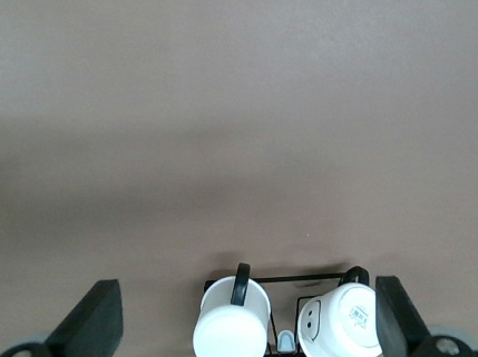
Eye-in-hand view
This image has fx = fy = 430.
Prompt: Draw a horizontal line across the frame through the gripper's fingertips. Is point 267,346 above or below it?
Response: Below.

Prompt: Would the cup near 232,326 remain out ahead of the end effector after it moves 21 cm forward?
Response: Yes.

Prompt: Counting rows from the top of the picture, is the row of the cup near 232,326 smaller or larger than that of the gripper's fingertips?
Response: Larger.

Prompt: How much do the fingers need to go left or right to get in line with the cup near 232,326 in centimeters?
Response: Left by 3.9 cm.

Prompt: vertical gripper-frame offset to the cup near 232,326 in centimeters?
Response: Down by 20.6 cm.

